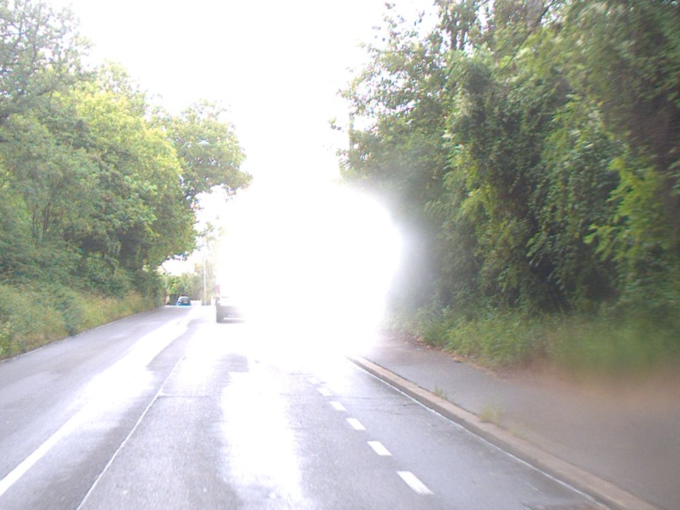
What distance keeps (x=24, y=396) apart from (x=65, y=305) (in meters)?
23.4

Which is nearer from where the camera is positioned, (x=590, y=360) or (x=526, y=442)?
(x=526, y=442)

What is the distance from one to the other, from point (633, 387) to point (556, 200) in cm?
476

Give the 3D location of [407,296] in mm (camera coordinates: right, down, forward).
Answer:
(1933, 1153, 33465)

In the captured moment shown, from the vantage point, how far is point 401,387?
17.5 m

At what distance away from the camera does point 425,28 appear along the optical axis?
27747 mm

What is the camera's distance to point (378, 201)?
90.8 ft

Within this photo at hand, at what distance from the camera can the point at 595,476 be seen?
894cm

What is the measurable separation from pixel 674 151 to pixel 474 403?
439 centimetres

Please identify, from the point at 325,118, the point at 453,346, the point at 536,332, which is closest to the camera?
the point at 536,332

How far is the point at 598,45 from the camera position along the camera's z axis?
10757 millimetres

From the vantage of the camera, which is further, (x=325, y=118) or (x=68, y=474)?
(x=325, y=118)

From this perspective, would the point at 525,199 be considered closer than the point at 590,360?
No

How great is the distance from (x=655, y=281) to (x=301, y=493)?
8623 mm

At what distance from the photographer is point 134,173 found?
64.7 metres

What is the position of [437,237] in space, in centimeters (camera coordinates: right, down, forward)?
(249, -43, 3001)

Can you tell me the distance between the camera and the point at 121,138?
56376mm

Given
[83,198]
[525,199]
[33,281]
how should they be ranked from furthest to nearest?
[83,198]
[33,281]
[525,199]

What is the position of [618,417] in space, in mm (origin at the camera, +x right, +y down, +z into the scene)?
(2883, 1614, 12241)

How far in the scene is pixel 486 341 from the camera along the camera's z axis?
66.8 feet

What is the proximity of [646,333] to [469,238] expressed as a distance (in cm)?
916

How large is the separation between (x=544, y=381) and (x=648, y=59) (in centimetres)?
641

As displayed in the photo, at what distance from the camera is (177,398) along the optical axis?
1507cm
